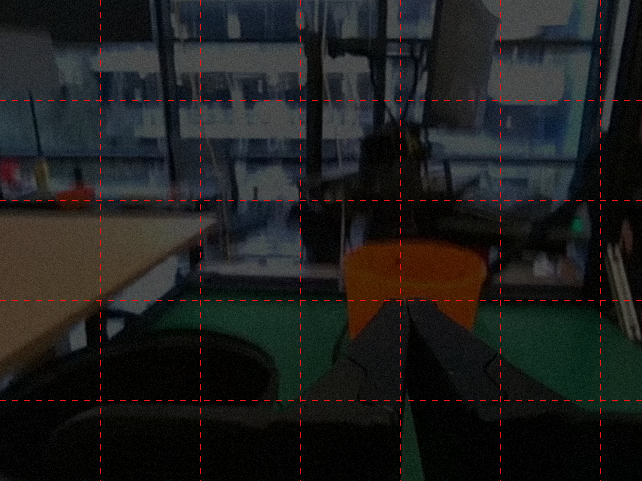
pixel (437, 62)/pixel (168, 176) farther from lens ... pixel (168, 176)
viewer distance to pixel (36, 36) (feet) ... 10.0
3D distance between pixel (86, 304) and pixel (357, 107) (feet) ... 9.4
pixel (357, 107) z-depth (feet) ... 10.9
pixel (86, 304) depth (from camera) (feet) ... 2.4
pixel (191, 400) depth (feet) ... 1.3
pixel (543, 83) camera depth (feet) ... 10.8
